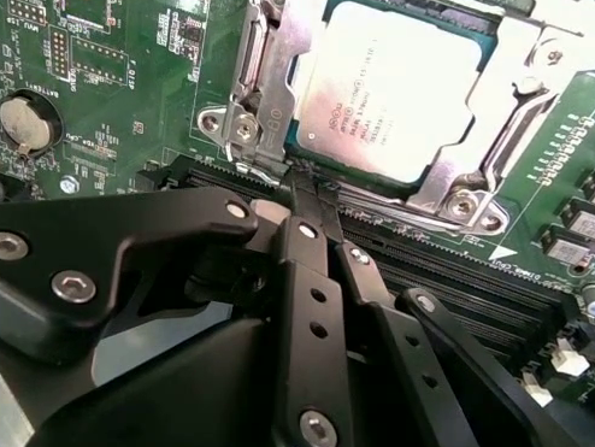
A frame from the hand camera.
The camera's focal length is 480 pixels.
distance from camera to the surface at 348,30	122mm.
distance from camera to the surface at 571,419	184mm.
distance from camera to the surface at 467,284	167mm.
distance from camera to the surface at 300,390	66mm.
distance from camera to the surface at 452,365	106mm.
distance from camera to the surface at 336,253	125mm.
